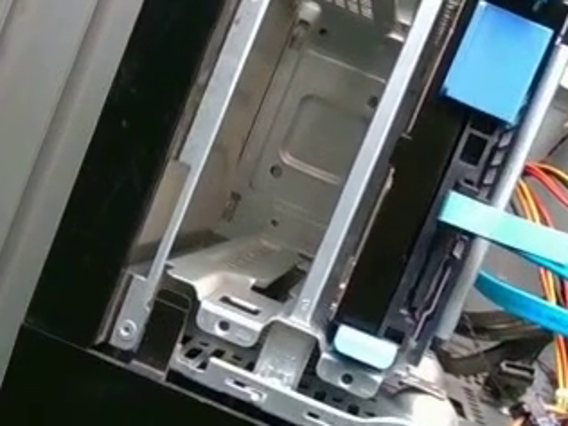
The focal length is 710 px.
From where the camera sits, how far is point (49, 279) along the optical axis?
18.3cm

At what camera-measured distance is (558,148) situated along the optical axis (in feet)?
1.063

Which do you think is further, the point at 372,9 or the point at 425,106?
the point at 372,9

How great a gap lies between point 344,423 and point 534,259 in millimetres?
63

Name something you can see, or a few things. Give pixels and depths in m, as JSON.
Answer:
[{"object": "blue-railed dark rectangular disk", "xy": [459, 186], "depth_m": 0.188}]

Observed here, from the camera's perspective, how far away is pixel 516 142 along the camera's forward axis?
190mm

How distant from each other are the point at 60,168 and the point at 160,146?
209 millimetres

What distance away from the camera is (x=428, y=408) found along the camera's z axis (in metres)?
0.203

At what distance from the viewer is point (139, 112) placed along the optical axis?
0.178 m

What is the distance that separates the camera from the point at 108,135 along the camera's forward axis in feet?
0.587

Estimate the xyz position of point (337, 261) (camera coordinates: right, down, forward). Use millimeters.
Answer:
(15, 13, 193)

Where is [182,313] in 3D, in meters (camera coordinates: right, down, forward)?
(-0.025, 0.026, 0.183)

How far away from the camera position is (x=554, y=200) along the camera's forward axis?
324mm

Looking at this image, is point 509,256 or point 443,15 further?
point 509,256

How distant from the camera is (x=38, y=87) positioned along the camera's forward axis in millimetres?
369

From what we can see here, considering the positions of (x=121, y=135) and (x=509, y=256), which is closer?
(x=121, y=135)

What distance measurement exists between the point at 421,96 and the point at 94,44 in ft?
0.731
